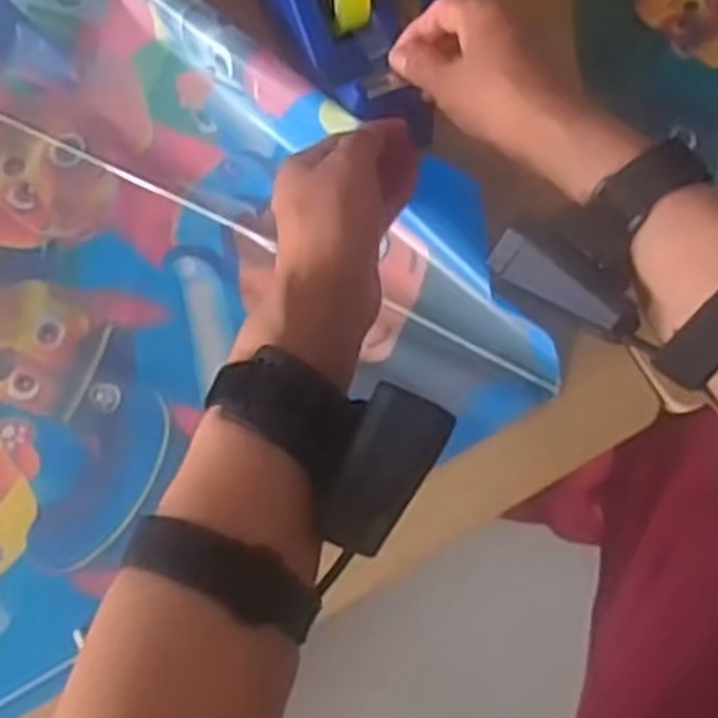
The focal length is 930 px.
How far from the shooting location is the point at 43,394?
1.972ft

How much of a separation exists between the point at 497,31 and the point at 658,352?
188mm

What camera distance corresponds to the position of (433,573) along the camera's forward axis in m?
1.100

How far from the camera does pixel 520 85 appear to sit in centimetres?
45.3

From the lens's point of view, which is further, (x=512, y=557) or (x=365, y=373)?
(x=512, y=557)

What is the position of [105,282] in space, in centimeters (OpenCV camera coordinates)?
(-17.2, -5.2, 62.0)

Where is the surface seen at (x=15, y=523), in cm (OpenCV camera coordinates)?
(-21.7, 10.3, 58.6)

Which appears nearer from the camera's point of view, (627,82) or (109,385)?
(109,385)

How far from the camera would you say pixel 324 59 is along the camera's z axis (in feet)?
1.918

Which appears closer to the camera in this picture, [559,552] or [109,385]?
[109,385]

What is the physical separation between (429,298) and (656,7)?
0.284 meters

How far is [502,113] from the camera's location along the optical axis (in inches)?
17.98

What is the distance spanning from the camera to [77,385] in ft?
1.980

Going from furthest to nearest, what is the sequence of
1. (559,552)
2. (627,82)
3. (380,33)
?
(559,552)
(627,82)
(380,33)

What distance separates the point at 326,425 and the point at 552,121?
0.584 feet

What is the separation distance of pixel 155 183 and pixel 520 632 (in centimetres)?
69.0

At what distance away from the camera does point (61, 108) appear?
0.651 metres

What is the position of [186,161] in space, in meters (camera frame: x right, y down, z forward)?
(-0.120, -0.137, 0.637)

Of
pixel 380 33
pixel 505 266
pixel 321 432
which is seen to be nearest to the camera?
pixel 321 432

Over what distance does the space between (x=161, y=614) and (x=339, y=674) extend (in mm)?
806

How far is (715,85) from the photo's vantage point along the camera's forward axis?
26.51 inches

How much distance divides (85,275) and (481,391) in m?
0.277

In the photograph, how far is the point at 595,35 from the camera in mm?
681
